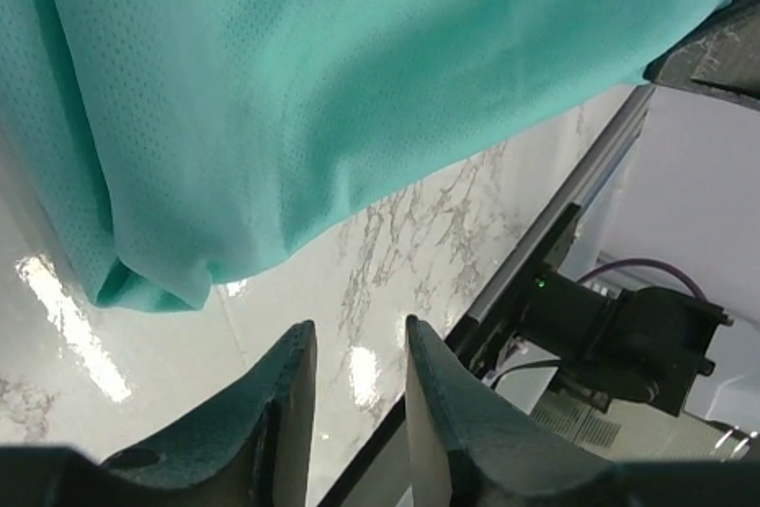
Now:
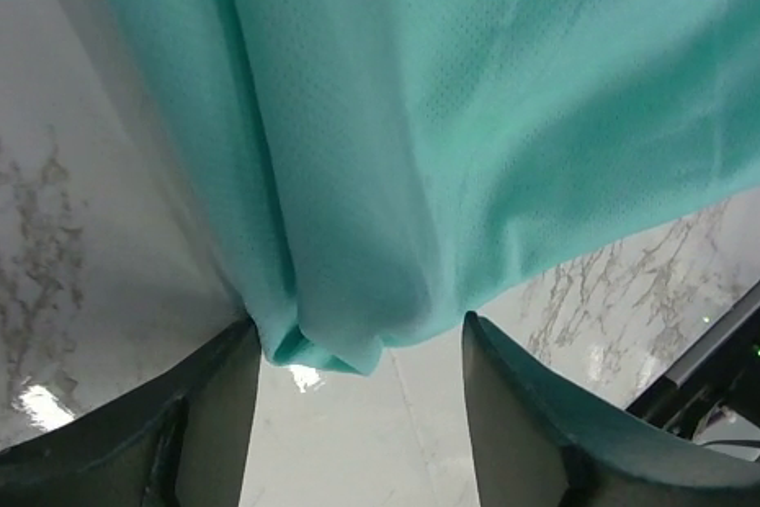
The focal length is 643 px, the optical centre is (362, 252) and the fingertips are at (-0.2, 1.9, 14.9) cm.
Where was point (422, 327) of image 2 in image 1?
[249, 264]
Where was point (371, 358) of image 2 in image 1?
[200, 295]
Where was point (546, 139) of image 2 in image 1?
[362, 70]
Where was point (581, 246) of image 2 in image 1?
[402, 178]
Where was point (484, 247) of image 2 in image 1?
[311, 183]
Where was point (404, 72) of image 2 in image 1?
out of view
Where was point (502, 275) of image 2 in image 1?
[331, 211]
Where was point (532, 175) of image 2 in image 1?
[353, 108]
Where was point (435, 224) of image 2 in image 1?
[256, 157]
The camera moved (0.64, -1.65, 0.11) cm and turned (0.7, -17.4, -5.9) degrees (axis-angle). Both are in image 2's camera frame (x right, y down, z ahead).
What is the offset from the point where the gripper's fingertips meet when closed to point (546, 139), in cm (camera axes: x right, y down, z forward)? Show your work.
Match in image 1: (362, 70)
Lens distortion: small
With the camera's turn undone = (362, 70) rotated by (-0.7, 17.4, 5.9) degrees = (583, 81)
Disparity in y = 81 - 139 = -58 px
Pixels from centre = 81 - 252 = -171 px
Depth = (focal length × move down - pixels from centre × move ahead) / disparity = (643 × (-1.65) - (-171) × 0.11) / (-58) = (-1060.95 - (-18.81)) / (-58) = -1042.14 / (-58) = 18.0 cm
Right of the camera = (x - centre x) × depth / focal length = (546 - 362) × 18.0 / 643 = 5.2 cm
Down from the camera = (y - centre y) × depth / focal length = (139 - 252) × 18.0 / 643 = -3.2 cm
Offset = (right, down, depth) - fingertips = (5.2, -3.2, 18.0) - (-0.2, 1.9, 14.9) = (5.4, -5.1, 3.1) cm
Between the fingers? no
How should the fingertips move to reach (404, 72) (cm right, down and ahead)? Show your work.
Match in image 1: out of view, so can't triangulate
Depth by eye ≈ 13.2 cm
Right of the camera = (x - centre x) × depth / focal length = (404 - 362) × 13.2 / 643 = 0.9 cm
Down from the camera = (y - centre y) × depth / focal length = (72 - 252) × 13.2 / 643 = -3.7 cm
Offset = (right, down, depth) - fingertips = (0.9, -3.7, 13.2) - (-0.2, 1.9, 14.9) = (1.1, -5.6, -1.7) cm
Between the fingers? no
